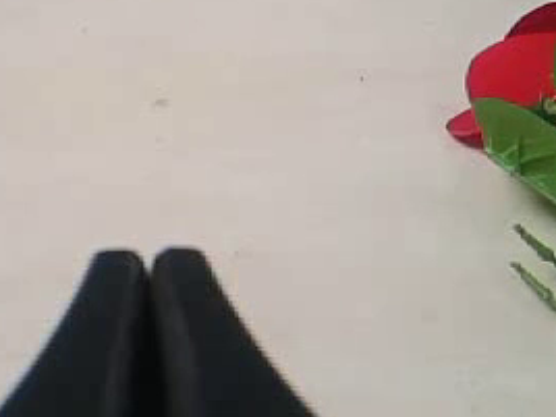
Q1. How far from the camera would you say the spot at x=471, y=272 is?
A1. 0.419 m

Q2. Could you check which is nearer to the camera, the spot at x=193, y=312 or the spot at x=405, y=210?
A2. the spot at x=193, y=312

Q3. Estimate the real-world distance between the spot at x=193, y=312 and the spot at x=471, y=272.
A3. 0.329 m

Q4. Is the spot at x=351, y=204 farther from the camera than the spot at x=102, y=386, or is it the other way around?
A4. the spot at x=351, y=204

